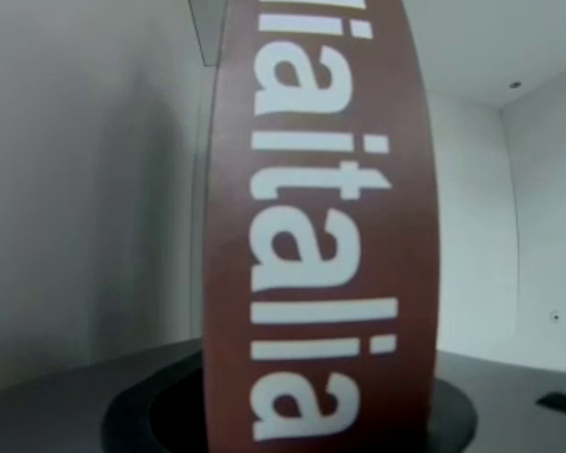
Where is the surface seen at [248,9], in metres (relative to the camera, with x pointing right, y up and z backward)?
(-0.010, 0.062, -0.057)

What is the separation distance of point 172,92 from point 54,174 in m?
0.104

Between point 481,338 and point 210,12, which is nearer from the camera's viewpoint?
point 210,12

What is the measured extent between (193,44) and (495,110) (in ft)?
1.210

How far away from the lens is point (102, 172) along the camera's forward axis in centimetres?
6.7

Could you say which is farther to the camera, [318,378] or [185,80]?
[185,80]

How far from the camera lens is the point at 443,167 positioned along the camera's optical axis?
243 millimetres

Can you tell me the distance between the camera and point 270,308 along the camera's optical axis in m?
0.052

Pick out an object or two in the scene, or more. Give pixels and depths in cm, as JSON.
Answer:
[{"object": "book", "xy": [315, 145], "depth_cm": 5.6}]

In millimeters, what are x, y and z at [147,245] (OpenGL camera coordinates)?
(-62, -9, -107)

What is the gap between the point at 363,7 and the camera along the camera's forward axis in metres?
0.059

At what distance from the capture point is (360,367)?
53 millimetres

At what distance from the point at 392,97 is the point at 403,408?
80 mm

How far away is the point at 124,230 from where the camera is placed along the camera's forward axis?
85 millimetres

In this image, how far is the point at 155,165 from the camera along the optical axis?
11.3cm

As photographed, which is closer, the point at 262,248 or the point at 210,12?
the point at 262,248

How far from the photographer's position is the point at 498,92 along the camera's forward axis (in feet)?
0.734

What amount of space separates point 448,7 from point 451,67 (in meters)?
0.084
